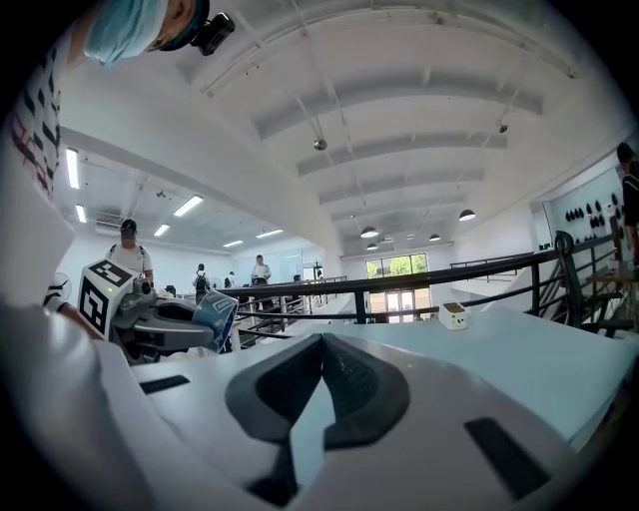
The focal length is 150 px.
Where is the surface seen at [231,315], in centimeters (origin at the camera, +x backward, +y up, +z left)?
(-20.2, -9.3, 13.7)

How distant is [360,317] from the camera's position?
0.92 m

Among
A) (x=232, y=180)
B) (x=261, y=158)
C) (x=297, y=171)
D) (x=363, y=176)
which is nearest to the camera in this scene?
(x=232, y=180)

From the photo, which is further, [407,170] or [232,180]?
[407,170]

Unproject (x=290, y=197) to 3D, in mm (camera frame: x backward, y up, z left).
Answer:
(-3172, 1289, 679)

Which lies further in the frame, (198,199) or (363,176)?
(363,176)

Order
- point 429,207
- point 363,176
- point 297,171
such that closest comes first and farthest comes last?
point 297,171
point 363,176
point 429,207

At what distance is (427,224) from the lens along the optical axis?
574.6 cm

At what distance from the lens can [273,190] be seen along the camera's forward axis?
103.04 inches

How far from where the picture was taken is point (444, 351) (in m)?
0.38

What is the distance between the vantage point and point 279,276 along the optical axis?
5.20m

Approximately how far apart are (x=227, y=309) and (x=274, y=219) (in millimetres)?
2621

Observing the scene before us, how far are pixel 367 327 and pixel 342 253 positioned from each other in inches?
222.54

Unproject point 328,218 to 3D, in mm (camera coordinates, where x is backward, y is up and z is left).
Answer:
(-5741, 1450, -319)

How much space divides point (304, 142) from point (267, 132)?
2.655 feet

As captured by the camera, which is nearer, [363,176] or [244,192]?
[244,192]

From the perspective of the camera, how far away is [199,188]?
1361 millimetres

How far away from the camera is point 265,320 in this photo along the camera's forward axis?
9.578 feet

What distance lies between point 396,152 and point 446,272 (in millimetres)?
3378

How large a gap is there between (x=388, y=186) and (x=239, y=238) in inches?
224.72

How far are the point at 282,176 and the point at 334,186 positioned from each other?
196.0 centimetres

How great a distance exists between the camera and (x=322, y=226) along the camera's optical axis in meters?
4.96

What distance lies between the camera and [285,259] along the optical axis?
5315 mm
